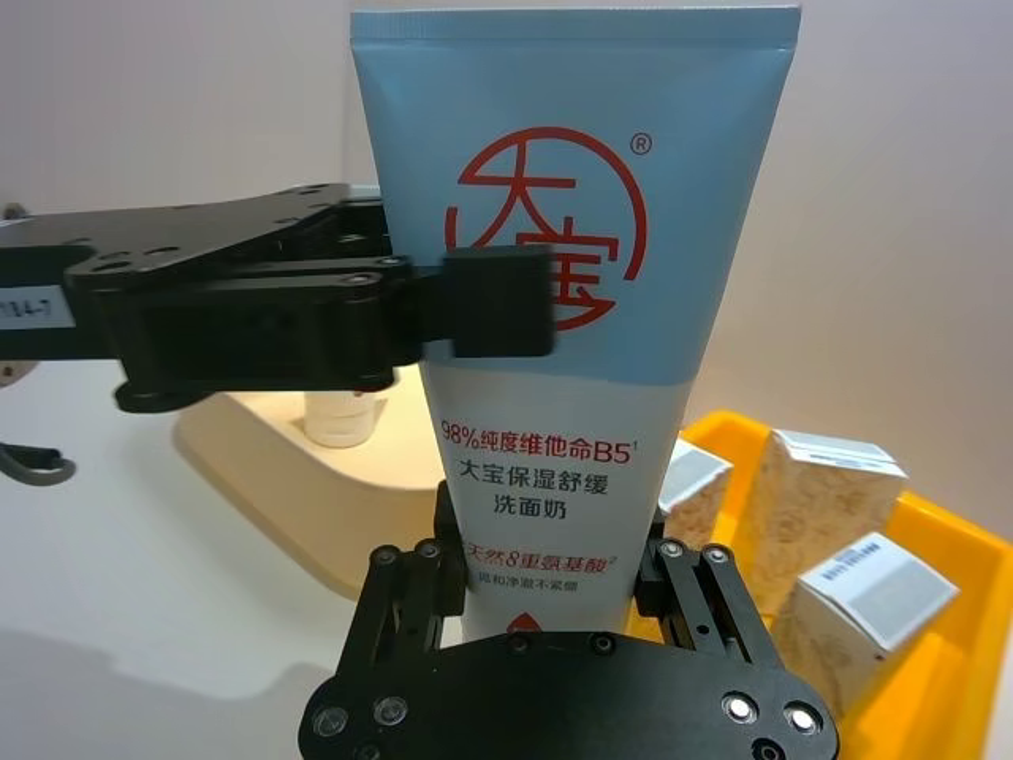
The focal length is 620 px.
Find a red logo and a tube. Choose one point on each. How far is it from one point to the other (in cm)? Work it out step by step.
Red logo: at (586, 233), depth ≈ 10.3 cm
Tube: at (599, 135), depth ≈ 9.5 cm
Gap in the image plane ≈ 1.3 cm
Depth gap = 10.3 − 9.5 = 0.8 cm
Total distance = √(gap in the image plane² + depth gap²) = √(1.3² + 0.8²) = 1.5 cm
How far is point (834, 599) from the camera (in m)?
0.22
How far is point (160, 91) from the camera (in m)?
0.69
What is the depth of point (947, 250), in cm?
38.6
